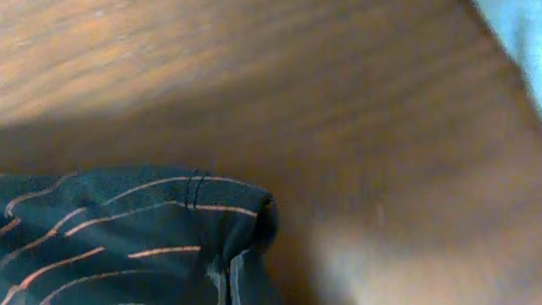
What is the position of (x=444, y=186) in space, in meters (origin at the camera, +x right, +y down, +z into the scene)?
(0.047, 0.009, 0.132)

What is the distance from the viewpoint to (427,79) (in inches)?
5.17

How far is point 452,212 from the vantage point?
13.2cm

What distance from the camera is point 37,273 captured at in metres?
0.146

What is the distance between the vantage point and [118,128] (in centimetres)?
14.4

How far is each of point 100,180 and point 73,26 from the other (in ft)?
0.175

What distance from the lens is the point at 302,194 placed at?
13.7 cm

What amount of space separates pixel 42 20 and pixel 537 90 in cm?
15.2

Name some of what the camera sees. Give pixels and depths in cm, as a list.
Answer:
- pale grey-blue T-shirt (539, 28): 11.8 cm

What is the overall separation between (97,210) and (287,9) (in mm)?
86

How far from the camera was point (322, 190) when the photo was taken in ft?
0.447

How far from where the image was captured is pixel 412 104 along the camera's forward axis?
0.132 m

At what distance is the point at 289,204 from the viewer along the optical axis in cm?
13.8

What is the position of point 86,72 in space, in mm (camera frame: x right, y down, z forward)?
(-62, -27, 145)
